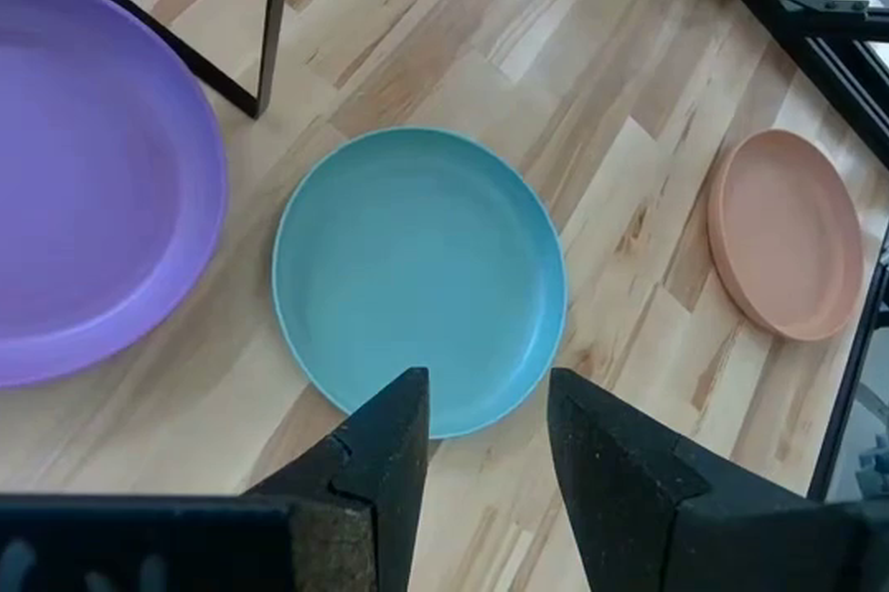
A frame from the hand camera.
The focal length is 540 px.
To line the gripper up with the purple plate at pixel 30,195, it should move 21.3 cm to the left and 1.6 cm up.
In the pointing direction, the distance still to close between the jaws and the purple plate at pixel 30,195 is 16.1 cm.
